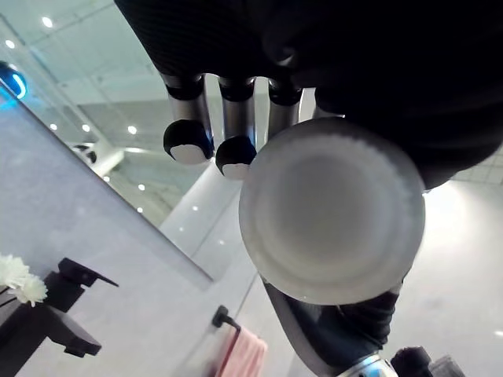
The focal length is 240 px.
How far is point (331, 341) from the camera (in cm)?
24.0
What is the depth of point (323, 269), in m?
0.078
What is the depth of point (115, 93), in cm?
37.9
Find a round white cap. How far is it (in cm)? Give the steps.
Pixel: (330, 207)
Endpoints: (247, 178), (416, 251)
Apparent size = sqrt((416 - 247)^2 + (251 - 178)^2) = 184 px
Physical size ≈ 5.7 cm
Distance from the camera = focal length * physical size / apparent size = 240 * 5.7 / 184 = 7.4 cm
